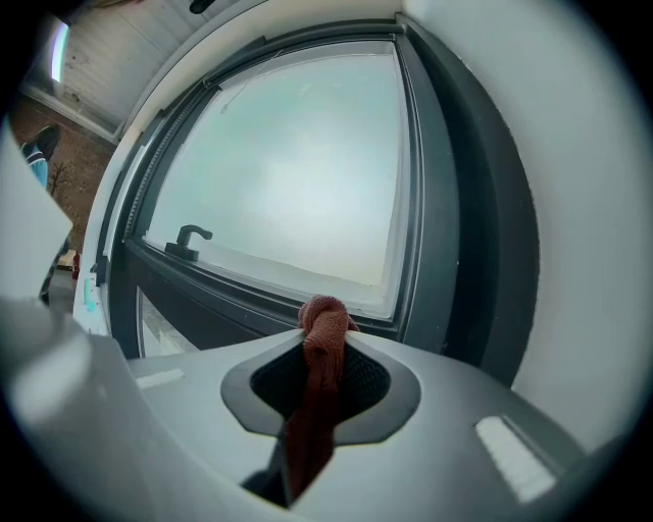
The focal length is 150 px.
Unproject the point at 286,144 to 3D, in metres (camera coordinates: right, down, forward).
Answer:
(-0.077, -0.215, 0.255)

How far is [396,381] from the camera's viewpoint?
45 mm

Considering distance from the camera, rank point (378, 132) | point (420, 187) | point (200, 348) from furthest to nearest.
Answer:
point (378, 132) → point (200, 348) → point (420, 187)

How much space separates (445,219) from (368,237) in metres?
0.106

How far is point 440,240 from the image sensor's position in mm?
96

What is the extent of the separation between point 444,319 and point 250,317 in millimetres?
154

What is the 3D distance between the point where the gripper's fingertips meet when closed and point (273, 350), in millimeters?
43

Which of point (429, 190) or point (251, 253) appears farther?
point (251, 253)

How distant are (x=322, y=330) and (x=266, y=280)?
0.159 meters

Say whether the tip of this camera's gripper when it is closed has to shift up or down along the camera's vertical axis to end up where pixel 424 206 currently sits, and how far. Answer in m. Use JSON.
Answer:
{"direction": "up", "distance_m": 0.090}

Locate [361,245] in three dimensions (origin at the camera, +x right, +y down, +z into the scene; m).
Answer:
(0.046, -0.014, 0.198)

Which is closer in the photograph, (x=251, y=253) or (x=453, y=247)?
(x=453, y=247)

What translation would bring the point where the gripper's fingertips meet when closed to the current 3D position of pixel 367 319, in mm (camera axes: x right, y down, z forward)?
(45, 5, 24)

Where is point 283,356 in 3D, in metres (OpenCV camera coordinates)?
(-0.021, 0.050, 0.066)

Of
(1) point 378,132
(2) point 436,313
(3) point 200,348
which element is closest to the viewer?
(2) point 436,313

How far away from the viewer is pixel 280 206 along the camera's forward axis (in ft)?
0.769

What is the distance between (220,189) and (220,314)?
0.267 meters

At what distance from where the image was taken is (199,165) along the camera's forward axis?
32.6 cm

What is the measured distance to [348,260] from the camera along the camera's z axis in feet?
0.653

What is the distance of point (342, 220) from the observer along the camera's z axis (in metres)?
0.209

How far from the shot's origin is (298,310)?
13.7cm

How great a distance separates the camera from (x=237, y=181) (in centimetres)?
26.7

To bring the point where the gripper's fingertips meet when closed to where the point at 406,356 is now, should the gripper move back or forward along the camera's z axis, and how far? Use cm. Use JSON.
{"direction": "back", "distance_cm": 4.5}

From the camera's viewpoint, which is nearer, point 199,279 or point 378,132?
point 199,279

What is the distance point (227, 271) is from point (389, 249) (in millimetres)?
244

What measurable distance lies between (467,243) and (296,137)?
0.318 m

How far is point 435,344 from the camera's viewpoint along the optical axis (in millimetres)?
85
